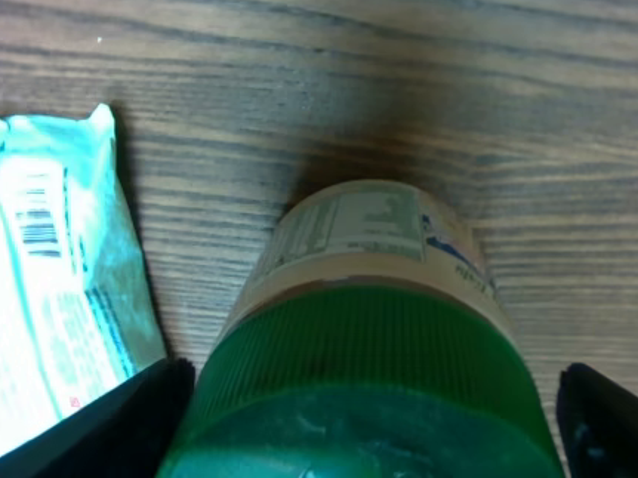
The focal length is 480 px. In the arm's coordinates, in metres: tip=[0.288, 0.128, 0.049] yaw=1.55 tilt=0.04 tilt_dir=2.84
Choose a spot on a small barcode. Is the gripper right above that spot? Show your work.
Small barcode: pixel (34, 216)
Spot straight below the gripper: (376, 252)
Error right in the image ≈ -0.091 m
Error up in the image ≈ 0.018 m
Image right, in the arm's axes = (cos(yaw), sin(yaw)) = (cos(1.55), sin(1.55)) = (0.021, 1.000)
Image up, in the arm's axes = (-sin(yaw), cos(yaw)) = (-1.000, 0.021)
Move = error right × image right + error up × image up = -0.091 × (0.021, 1.000) + 0.018 × (-1.000, 0.021) = (-0.020, -0.091) m
Goal = tip + move = (0.288, 0.128) + (-0.020, -0.091) = (0.268, 0.037) m
Length of the move = √((-0.020)² + (-0.091)²) = 0.093 m
Lined up (within 0.02 m)? 0.093 ≥ 0.02, so no
